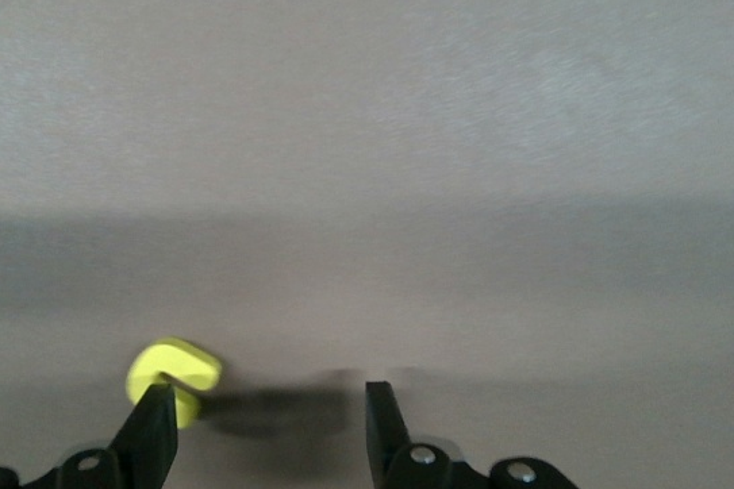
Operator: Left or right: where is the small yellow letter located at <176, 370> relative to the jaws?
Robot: left
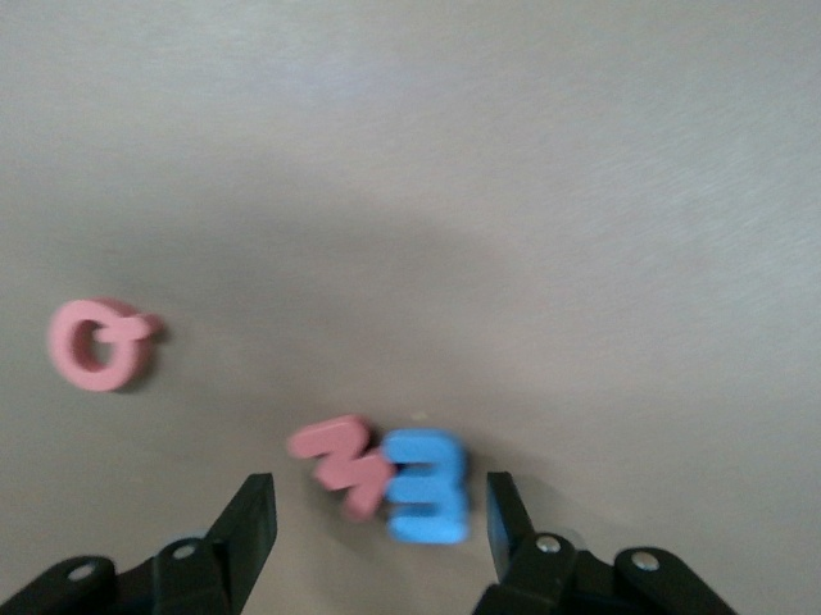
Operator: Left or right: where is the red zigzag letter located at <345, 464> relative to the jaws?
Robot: left
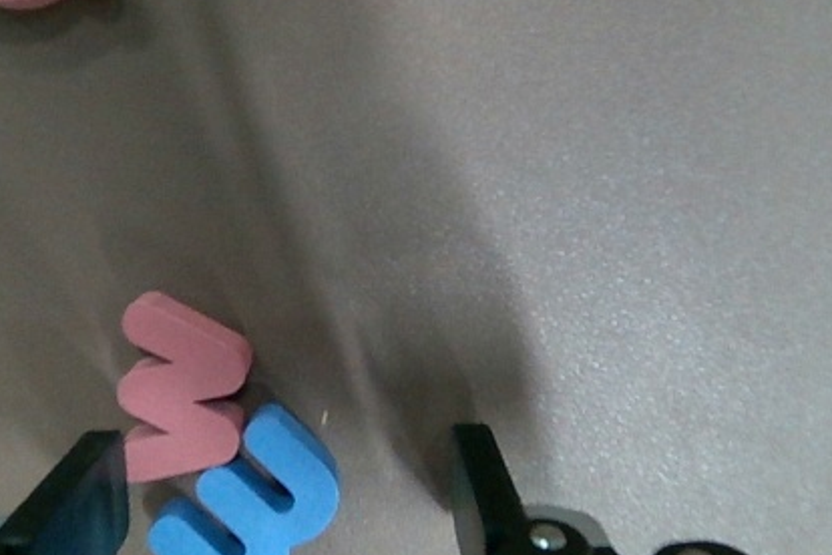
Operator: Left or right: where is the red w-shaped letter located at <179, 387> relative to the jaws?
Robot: left
